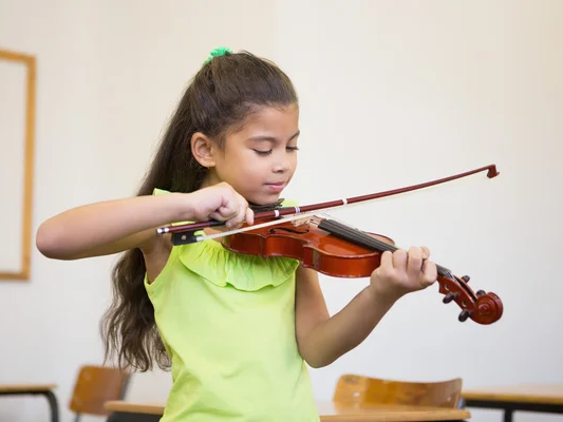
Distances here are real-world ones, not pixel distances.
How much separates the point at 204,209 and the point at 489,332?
4.75 m

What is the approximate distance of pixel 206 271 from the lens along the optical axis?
2.95m

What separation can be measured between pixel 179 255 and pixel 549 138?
476 cm

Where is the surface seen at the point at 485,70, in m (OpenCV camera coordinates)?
(0.87, -0.60, 7.33)

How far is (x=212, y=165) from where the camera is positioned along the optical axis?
315 cm

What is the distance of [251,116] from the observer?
305 centimetres

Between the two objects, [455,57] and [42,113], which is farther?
[42,113]

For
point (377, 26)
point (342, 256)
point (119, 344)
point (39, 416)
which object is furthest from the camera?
point (39, 416)

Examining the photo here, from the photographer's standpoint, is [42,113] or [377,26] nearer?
[377,26]

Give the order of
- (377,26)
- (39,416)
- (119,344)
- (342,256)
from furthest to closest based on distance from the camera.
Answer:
(39,416), (377,26), (119,344), (342,256)

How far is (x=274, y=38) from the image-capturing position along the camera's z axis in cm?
662

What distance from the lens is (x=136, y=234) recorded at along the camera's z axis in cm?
292

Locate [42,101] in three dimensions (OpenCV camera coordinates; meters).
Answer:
(-1.20, -0.55, 8.59)

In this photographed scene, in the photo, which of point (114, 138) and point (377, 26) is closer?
point (377, 26)

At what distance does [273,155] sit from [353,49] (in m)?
3.90

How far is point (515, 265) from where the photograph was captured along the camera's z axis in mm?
7369

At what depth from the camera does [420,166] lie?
694 centimetres

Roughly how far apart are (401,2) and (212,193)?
14.7 ft

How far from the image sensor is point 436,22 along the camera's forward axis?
7098mm

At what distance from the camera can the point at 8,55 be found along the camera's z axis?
27.6 feet

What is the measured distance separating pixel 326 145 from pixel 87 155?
240 cm

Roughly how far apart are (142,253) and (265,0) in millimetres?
3519

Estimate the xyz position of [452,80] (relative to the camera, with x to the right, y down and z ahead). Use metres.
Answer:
(0.72, -0.55, 7.16)
